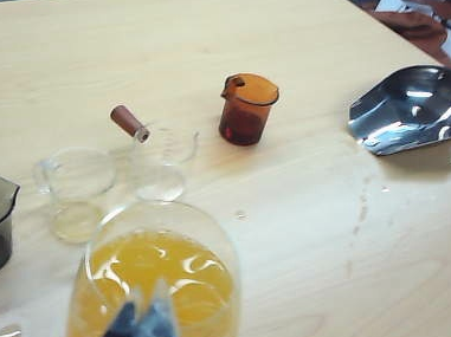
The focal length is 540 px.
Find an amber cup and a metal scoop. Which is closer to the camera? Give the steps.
Amber cup: pixel (247, 110), depth ≈ 56.2 cm
Metal scoop: pixel (419, 108), depth ≈ 68.5 cm
Comparison: 56.2 < 68.5
Closer: amber cup
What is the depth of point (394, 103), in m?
0.679
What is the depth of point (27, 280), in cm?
42.4
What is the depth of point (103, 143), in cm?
56.3
